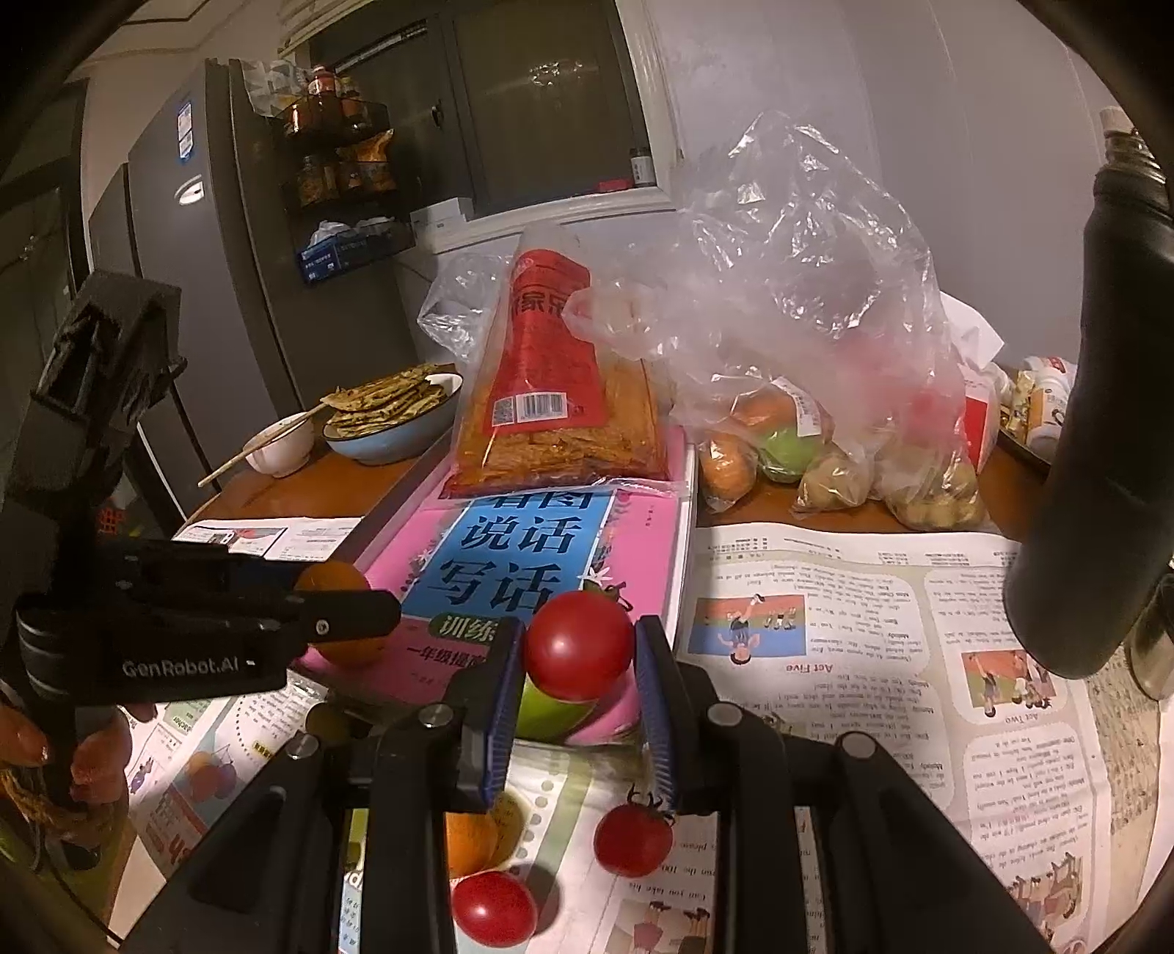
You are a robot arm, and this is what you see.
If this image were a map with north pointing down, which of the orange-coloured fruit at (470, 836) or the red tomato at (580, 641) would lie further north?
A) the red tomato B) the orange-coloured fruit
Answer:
B) the orange-coloured fruit
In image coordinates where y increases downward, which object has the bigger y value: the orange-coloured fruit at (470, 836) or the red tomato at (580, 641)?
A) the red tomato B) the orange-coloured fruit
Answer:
B) the orange-coloured fruit
